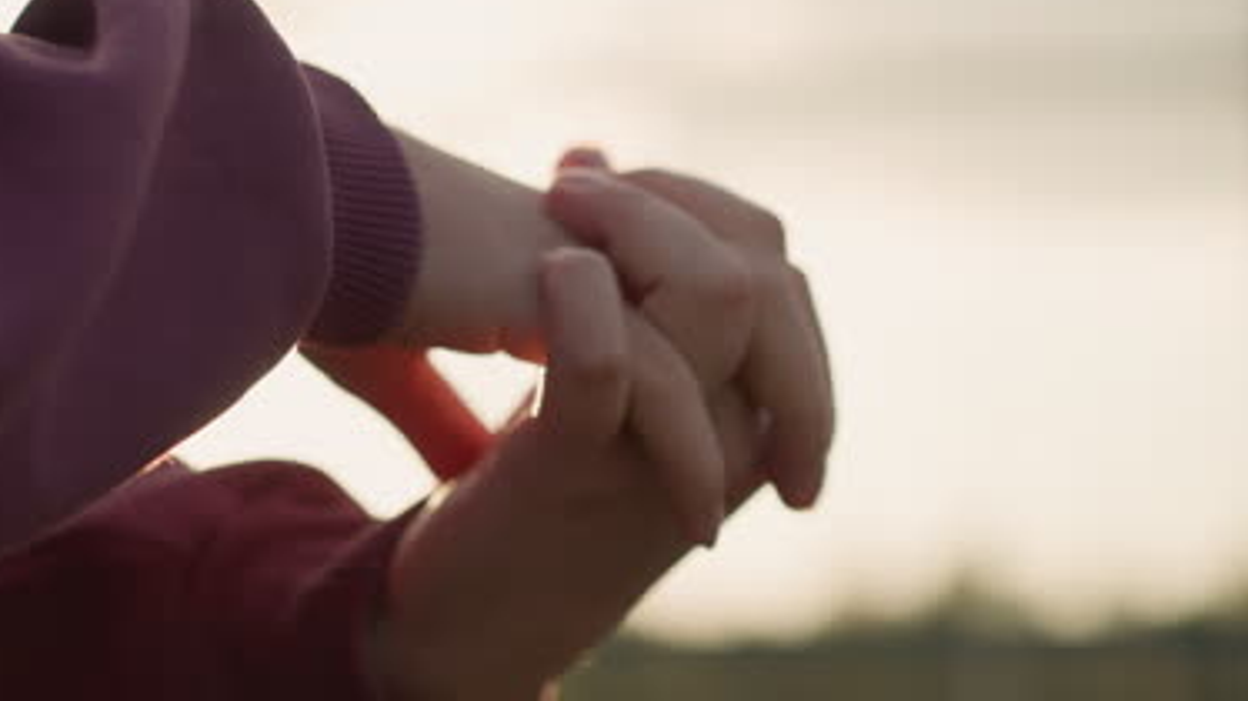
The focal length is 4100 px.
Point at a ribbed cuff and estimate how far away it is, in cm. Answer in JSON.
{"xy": [365, 218], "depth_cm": 111.2}
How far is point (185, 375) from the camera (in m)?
1.019
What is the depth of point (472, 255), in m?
1.159
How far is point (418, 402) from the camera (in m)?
1.281
